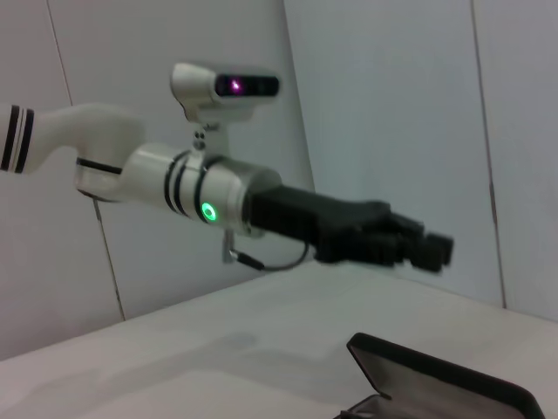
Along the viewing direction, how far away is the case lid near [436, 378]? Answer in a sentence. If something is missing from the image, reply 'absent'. The distance between the lens and the case lid near [436, 378] is 15.3 inches.
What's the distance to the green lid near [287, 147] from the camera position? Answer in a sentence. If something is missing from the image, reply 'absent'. absent
